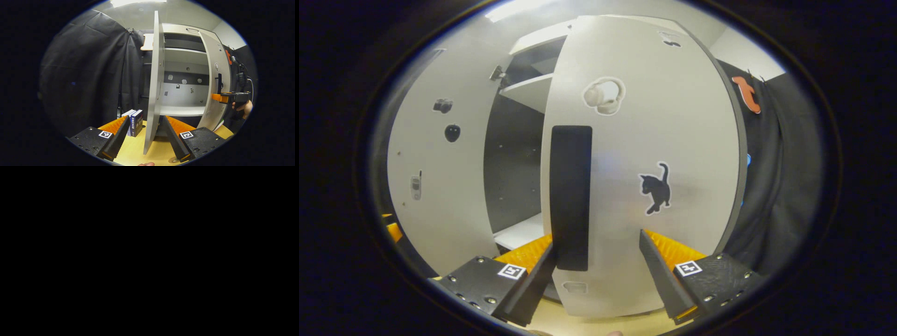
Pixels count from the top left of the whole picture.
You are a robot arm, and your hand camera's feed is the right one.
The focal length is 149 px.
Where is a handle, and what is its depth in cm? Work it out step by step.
Pixel: (571, 196)
Opposite edges: (550, 197), (589, 198)
Span in pixels = sqrt((589 - 550)**2 + (198 - 197)**2) = 39 px
Physical span ~ 3.1 cm
Depth = focal length * physical span / span in pixels = 149 * 3.1 / 39 = 11.8 cm
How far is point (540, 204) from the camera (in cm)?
52.5
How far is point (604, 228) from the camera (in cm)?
15.3
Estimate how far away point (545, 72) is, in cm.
40.9
